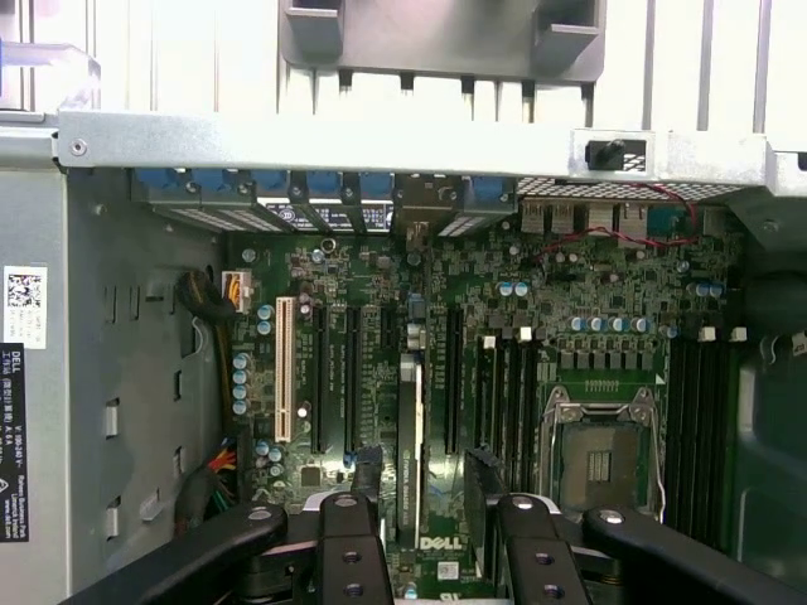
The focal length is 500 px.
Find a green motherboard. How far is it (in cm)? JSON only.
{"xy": [527, 340], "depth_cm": 29.6}
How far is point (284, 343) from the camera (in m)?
0.29
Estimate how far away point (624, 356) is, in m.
0.31
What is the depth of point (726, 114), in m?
0.33
